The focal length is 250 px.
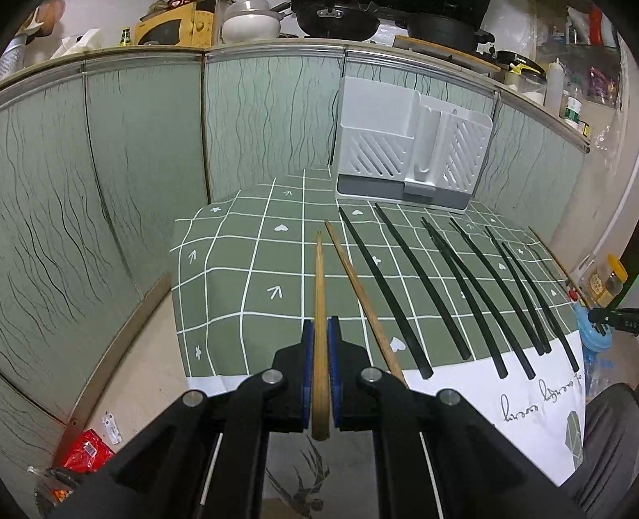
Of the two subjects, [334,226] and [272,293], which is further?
[334,226]

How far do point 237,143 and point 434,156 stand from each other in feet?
2.09

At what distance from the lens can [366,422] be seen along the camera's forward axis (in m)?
0.07

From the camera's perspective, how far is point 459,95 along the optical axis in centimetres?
51.4

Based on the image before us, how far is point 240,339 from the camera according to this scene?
177mm

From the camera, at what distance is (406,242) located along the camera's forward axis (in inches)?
11.53

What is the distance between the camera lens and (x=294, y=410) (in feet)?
0.22

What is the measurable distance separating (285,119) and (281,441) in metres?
0.76

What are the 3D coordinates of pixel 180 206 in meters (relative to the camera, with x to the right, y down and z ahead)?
(-0.453, -0.177, 0.726)

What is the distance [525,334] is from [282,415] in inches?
10.51

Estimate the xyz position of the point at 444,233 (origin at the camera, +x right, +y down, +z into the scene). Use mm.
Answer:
(176, -38, 324)

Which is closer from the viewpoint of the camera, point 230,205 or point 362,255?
point 362,255

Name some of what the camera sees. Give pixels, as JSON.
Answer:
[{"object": "wooden chopstick", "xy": [319, 282]}]

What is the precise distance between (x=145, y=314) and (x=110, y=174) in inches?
16.91

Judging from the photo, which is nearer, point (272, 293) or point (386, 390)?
point (386, 390)

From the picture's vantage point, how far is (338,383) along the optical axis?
0.08 m

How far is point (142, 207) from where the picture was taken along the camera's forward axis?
548 mm

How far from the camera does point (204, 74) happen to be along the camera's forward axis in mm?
590
